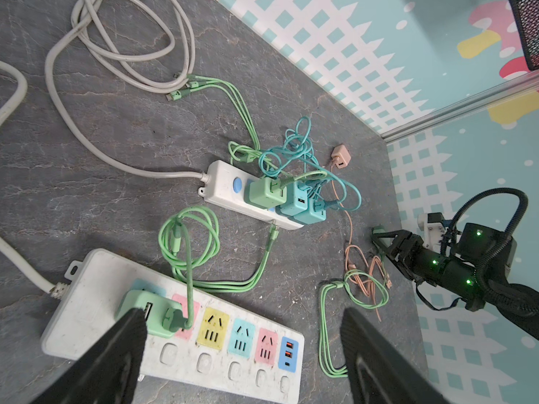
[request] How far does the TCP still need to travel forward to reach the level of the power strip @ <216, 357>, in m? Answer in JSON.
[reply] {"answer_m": 0.094}
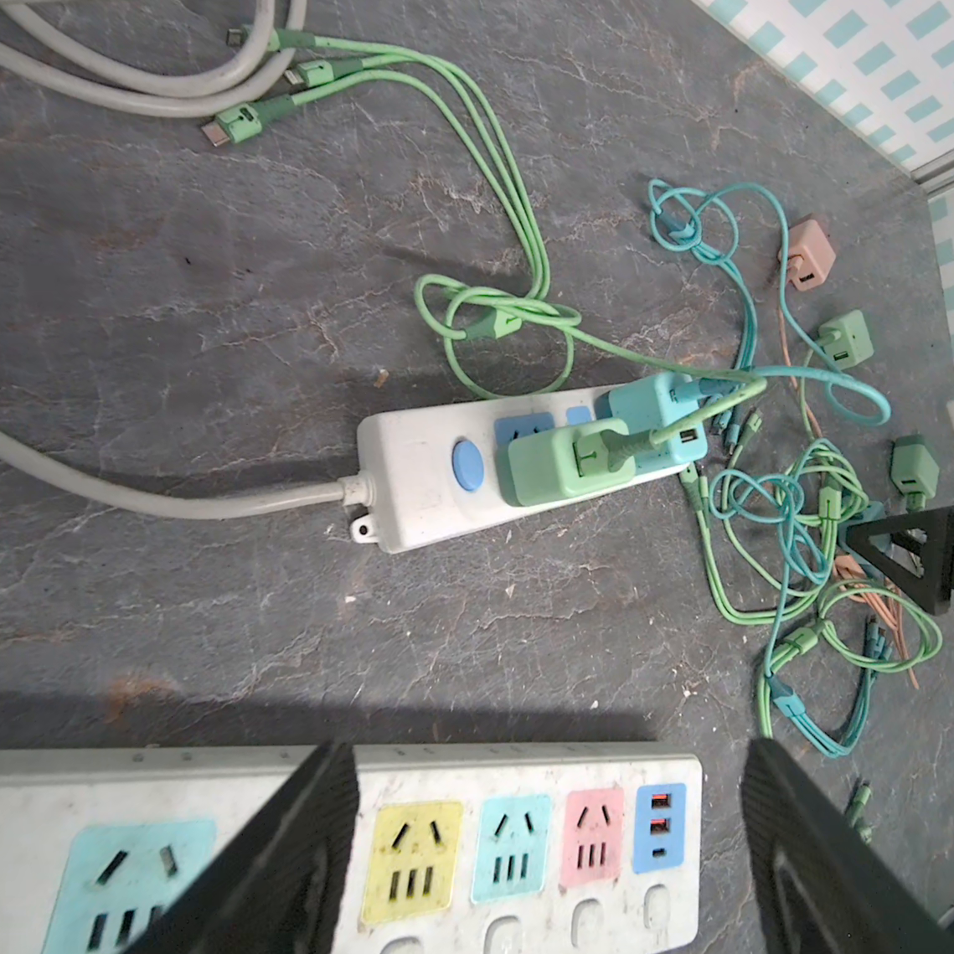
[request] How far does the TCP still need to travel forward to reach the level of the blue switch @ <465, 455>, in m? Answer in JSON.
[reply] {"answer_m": 0.148}
